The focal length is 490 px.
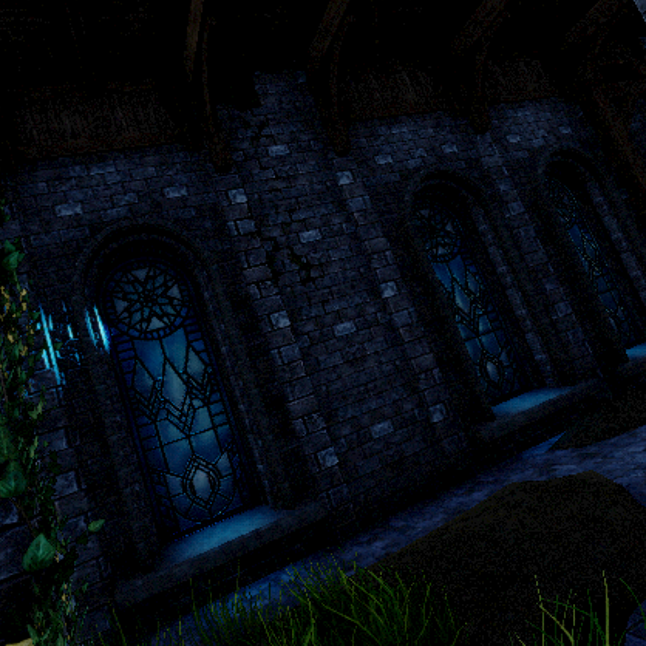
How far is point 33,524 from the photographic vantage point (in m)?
2.25

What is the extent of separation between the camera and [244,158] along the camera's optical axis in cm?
739

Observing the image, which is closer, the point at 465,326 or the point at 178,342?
the point at 178,342

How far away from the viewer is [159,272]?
6885 millimetres

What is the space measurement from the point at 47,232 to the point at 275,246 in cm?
305

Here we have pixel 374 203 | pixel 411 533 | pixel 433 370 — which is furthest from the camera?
pixel 374 203

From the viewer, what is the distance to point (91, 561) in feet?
17.6

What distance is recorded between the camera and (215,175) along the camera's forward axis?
7071 millimetres

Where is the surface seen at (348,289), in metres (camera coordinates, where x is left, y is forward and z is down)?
(-0.37, 7.44, -0.51)

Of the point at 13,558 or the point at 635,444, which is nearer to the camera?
the point at 13,558

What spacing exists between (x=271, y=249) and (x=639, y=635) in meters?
5.66

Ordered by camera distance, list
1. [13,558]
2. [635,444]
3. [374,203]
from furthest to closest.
1. [374,203]
2. [635,444]
3. [13,558]

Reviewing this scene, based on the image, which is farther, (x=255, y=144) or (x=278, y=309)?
(x=255, y=144)

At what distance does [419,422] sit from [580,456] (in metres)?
2.02

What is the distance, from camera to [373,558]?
5422 millimetres

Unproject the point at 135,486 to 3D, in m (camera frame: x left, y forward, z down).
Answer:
(2.19, 5.69, 1.88)

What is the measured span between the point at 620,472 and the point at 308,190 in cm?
540

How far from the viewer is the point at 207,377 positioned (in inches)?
266

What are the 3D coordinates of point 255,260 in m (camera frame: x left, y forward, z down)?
(0.97, 6.95, -0.90)

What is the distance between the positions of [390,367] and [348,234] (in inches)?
84.2

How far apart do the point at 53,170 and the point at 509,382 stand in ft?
25.2

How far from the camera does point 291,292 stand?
23.3ft

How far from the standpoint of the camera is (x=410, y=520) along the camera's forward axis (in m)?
6.32
